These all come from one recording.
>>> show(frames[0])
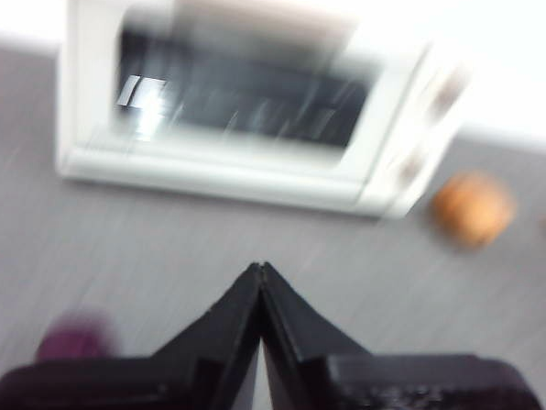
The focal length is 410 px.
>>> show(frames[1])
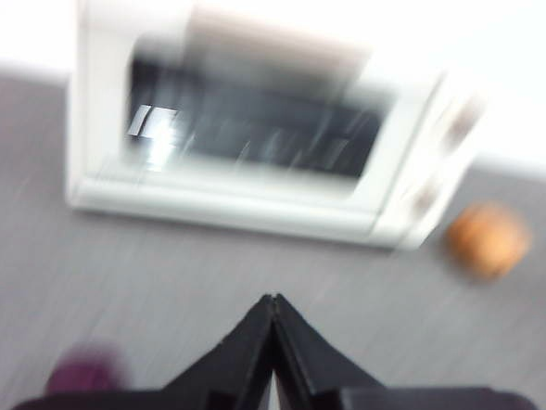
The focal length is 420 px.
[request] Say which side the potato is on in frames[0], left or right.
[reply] right
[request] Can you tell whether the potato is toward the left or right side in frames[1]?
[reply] right
